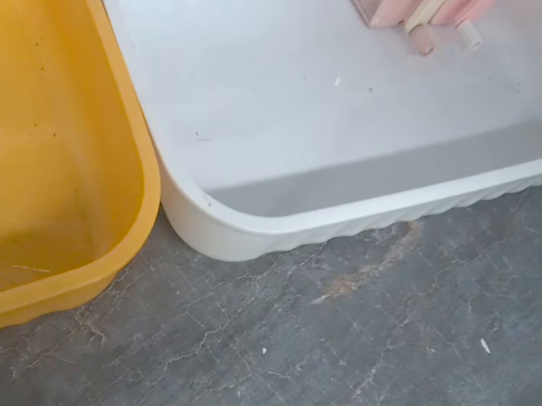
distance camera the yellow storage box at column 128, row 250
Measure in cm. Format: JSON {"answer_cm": 22.0}
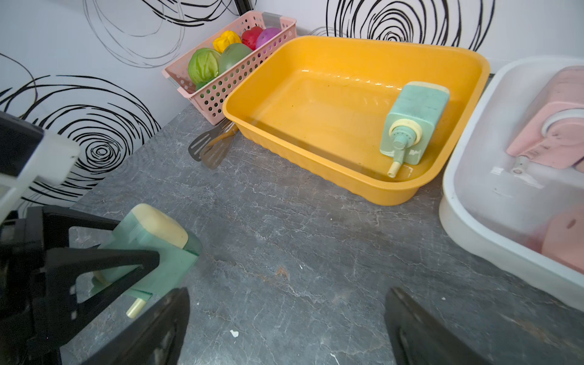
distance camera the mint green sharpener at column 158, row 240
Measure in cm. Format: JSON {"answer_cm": 20.1}
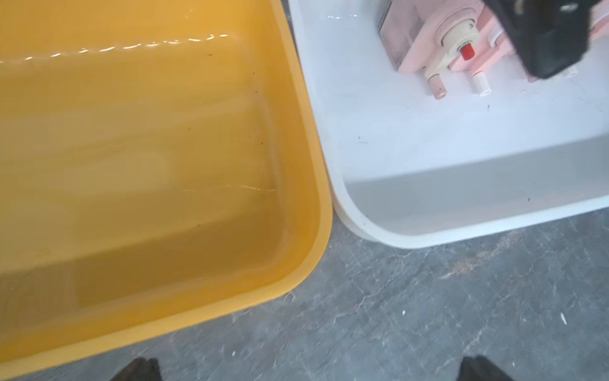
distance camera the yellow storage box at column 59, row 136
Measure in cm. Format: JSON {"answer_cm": 26.5}
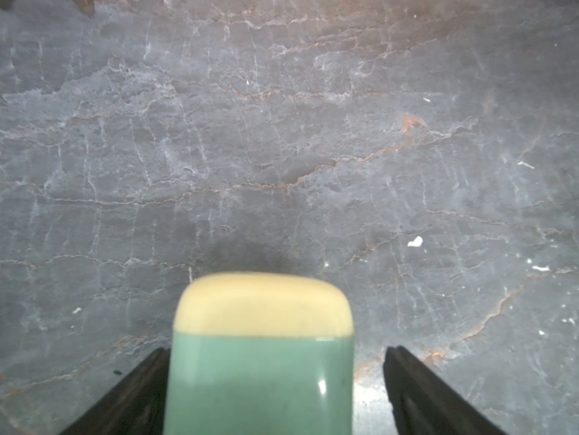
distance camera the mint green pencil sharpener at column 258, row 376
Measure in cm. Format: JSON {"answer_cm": 6.2}
